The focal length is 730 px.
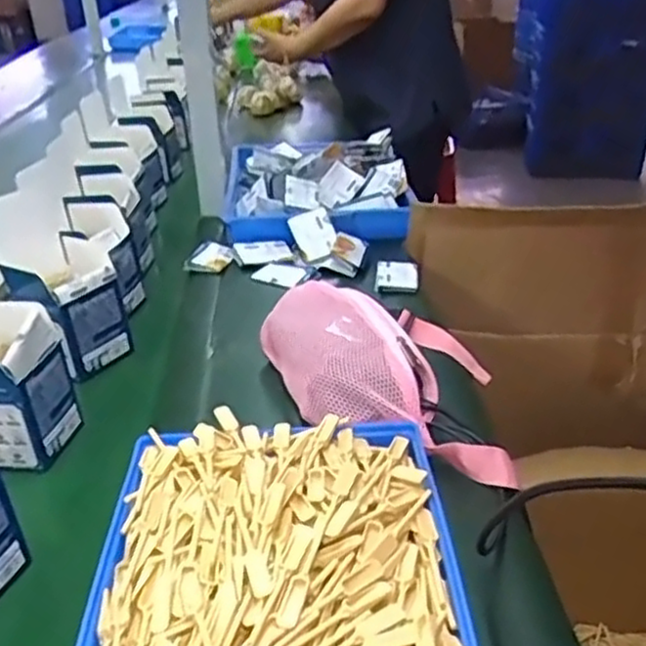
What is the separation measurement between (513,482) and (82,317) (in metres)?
0.466

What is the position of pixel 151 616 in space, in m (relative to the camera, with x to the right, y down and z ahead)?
(-0.109, 0.187, 0.451)

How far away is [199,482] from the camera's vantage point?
20.85 inches

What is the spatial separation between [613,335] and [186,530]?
2.638 ft

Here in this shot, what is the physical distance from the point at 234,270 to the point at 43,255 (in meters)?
0.263

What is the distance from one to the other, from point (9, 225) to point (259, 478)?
1.408 feet

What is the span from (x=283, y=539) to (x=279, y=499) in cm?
3.0

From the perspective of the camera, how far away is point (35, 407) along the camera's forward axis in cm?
62.6

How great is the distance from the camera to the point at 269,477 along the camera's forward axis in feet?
1.727

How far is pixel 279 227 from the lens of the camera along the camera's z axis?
1028 mm

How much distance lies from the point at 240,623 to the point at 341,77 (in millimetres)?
1579

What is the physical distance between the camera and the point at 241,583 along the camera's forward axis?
450 millimetres

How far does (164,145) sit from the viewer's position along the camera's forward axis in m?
1.332

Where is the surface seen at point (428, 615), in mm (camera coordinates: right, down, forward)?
(65, 181, 432)

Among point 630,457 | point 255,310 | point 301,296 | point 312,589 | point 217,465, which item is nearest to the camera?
point 312,589

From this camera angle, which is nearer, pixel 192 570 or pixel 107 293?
pixel 192 570

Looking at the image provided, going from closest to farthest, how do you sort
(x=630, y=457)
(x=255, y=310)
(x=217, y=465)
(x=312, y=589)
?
(x=312, y=589), (x=217, y=465), (x=255, y=310), (x=630, y=457)

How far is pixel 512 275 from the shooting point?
1024 millimetres

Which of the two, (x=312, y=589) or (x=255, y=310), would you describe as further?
(x=255, y=310)

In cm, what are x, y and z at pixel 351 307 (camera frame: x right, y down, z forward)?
(2.9, -1.5, 73.1)

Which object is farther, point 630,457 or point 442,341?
point 630,457

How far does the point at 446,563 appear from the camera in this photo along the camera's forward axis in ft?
1.547

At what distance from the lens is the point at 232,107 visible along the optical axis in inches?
74.14
